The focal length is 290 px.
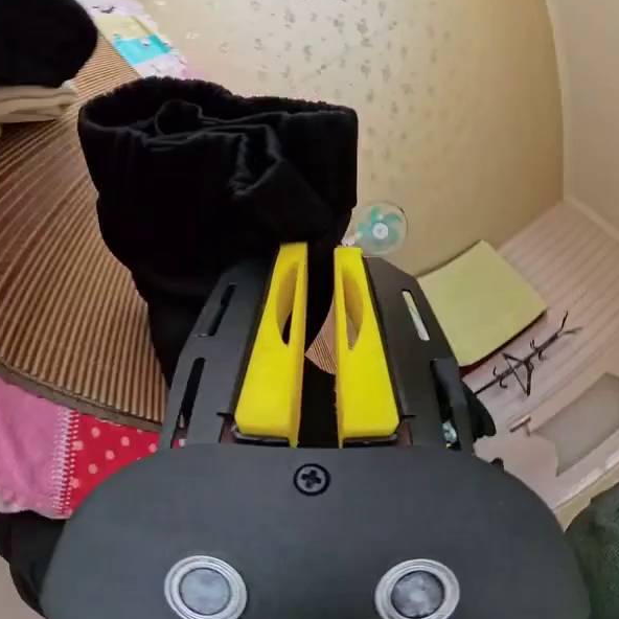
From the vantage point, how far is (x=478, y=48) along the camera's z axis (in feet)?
4.659

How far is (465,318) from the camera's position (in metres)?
2.775

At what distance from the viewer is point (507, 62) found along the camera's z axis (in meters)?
1.509

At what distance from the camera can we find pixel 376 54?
1.434m

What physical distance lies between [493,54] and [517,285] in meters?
2.290

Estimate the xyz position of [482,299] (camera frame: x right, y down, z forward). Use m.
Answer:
(1.812, -0.041, 2.794)

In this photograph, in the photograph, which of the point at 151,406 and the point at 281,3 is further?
the point at 281,3

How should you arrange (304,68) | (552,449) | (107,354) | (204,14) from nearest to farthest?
(107,354) → (204,14) → (304,68) → (552,449)

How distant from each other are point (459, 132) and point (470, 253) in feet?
5.012

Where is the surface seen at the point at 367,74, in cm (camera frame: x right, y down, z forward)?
(38.7, -156.3, 154.2)

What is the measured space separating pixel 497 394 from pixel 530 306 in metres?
0.951

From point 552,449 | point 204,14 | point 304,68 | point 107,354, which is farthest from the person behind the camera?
point 552,449

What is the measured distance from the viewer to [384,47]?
1.398 metres

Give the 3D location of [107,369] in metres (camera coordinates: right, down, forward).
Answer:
(-0.201, 0.068, 0.258)

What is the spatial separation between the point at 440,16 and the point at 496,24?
574mm

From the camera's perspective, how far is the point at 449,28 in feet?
4.262

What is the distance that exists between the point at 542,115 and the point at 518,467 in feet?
11.266

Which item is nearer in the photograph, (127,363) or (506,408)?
(127,363)

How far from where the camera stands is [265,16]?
3.731ft

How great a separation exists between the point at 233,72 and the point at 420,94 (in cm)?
137.9

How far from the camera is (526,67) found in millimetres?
1541

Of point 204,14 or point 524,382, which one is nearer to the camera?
point 204,14

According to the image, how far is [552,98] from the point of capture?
5.889 ft
